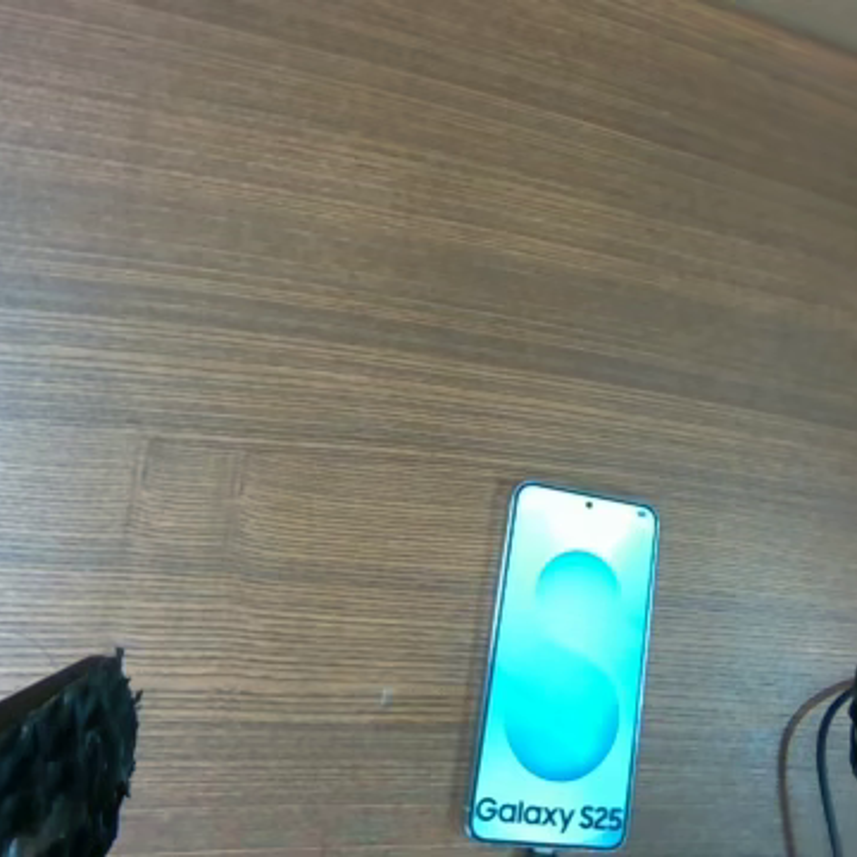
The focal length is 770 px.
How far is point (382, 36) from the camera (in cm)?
36.7
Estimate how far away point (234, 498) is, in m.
0.306
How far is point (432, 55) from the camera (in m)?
0.374
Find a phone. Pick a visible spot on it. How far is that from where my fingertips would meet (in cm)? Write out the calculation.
Where the fingertips would meet: at (500, 704), depth: about 9.5 cm
Phone: at (551, 793), depth: about 31.4 cm
Forward = object depth - fingertip depth = 31.4 - 9.5 = 21.9 cm
Right of the fingertips: about 1.8 cm
Down from the fingertips: about 11.5 cm
Total distance = sqrt(forward^2 + right^2 + down^2) = sqrt(21.9^2 + 1.8^2 + 11.5^2) = 24.8 cm
